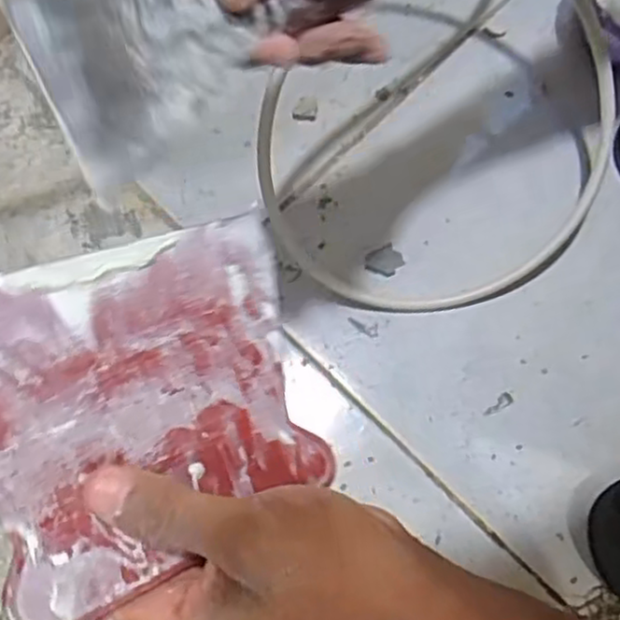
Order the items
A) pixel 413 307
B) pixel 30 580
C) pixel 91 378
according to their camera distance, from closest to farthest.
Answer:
1. pixel 30 580
2. pixel 91 378
3. pixel 413 307

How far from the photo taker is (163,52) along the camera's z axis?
28.4 cm

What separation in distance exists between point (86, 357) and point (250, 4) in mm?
150

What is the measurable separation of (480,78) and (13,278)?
0.445 metres

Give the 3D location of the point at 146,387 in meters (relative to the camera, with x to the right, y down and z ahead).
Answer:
(-0.062, 0.030, 0.273)

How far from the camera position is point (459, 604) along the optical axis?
252mm

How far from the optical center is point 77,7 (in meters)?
0.264

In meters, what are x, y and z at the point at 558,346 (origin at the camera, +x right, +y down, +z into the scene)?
(0.180, 0.028, 0.528)

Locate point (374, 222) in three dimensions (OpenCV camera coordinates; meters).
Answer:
(0.048, -0.063, 0.556)

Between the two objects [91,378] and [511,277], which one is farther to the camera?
[511,277]

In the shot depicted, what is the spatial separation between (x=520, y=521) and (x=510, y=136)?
29.2 cm

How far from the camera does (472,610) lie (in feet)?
0.829

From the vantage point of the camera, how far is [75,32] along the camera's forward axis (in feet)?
0.862

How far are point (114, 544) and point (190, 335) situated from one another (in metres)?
0.087

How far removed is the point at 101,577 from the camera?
0.237m

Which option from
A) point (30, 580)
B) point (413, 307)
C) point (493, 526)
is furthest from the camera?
point (413, 307)

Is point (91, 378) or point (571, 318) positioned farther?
point (571, 318)

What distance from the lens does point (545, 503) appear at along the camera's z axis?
49.1 centimetres

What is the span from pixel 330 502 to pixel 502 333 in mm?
318

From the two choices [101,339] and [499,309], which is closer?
[101,339]

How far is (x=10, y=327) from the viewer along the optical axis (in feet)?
0.843

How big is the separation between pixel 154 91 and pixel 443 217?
0.318 meters

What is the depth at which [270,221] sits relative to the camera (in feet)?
1.811
